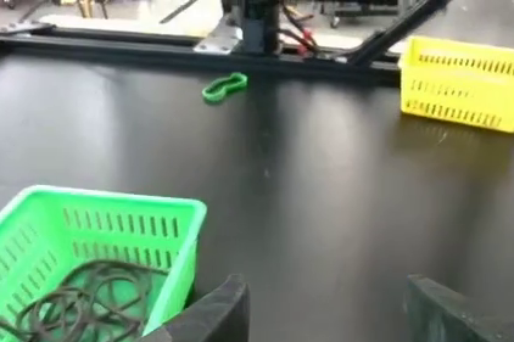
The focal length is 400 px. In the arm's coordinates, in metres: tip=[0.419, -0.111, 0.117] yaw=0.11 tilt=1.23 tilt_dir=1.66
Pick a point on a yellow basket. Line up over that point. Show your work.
Yellow basket: pixel (470, 83)
Spot straight below the gripper: below the picture
Gap right in the picture ≈ 0.178 m
Gap up in the picture ≈ 0.339 m
Picture right, in the arm's axes = (cos(yaw), sin(yaw)) = (cos(0.11), sin(0.11)) = (0.994, 0.110)
Picture up, in the arm's axes = (-sin(yaw), cos(yaw)) = (-0.110, 0.994)
Move = gap right × picture right + gap up × picture up = 0.178 × (0.994, 0.110) + 0.339 × (-0.110, 0.994) = (0.140, 0.357) m
Target = tip + move = (0.419, -0.111) + (0.140, 0.357) = (0.559, 0.246) m
Distance to move = √(0.140² + 0.357²) = 0.383 m
Lined up to begin with (within 0.02 m)? 0.383 ≥ 0.02, so no
